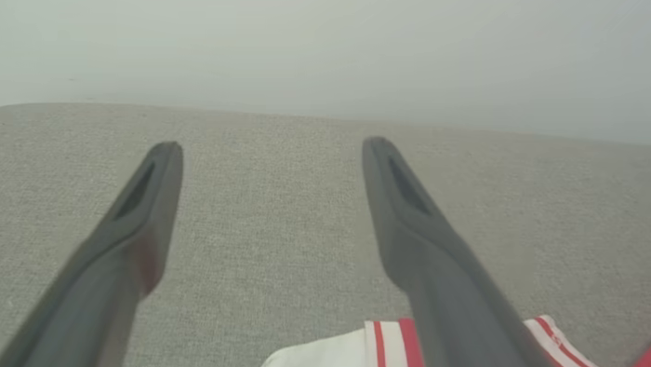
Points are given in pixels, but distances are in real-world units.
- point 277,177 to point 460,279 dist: 31.6 cm.
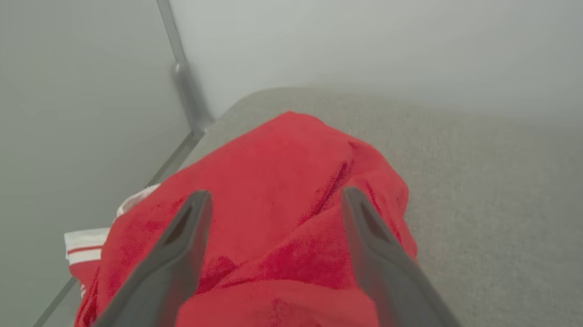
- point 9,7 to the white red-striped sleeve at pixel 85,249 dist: 32.2 cm.
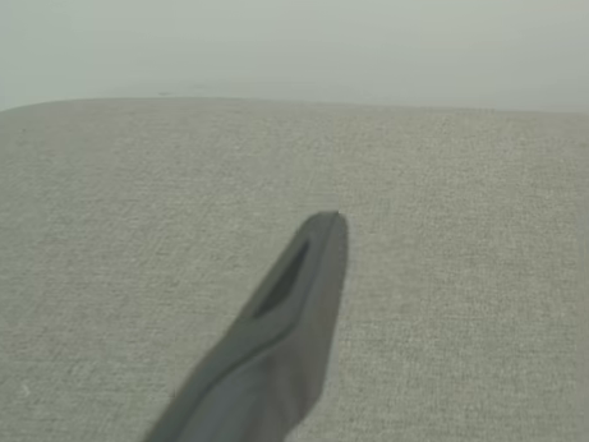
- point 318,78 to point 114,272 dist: 37.9 cm.
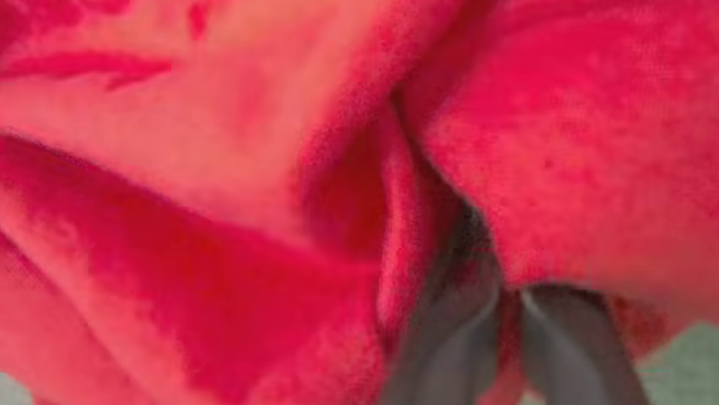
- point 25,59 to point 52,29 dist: 1.0 cm.
